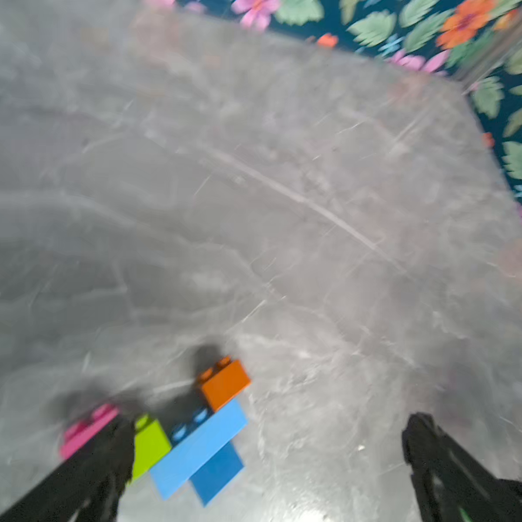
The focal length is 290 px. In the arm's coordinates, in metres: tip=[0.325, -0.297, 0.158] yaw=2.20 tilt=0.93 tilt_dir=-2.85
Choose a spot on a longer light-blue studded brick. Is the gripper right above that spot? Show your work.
Longer light-blue studded brick: at (172, 472)
Where the gripper would land: (198, 408)
Error right in the image ≈ -0.016 m
Error up in the image ≈ -0.033 m
Image right, in the arm's axes = (cos(yaw), sin(yaw)) = (cos(2.20), sin(2.20)) = (-0.589, 0.808)
Image up, in the arm's axes = (-sin(yaw), cos(yaw)) = (-0.808, -0.589)
Move = error right * image right + error up * image up = -0.016 * (-0.589, 0.808) + (-0.033) * (-0.808, -0.589) = (0.036, 0.007) m
Goal = tip + move = (0.325, -0.297) + (0.036, 0.007) = (0.361, -0.290) m
Distance to move = sqrt(0.036^2 + 0.007^2) = 0.037 m
Lined up (within 0.02 m)? 0.037 >= 0.02, so no
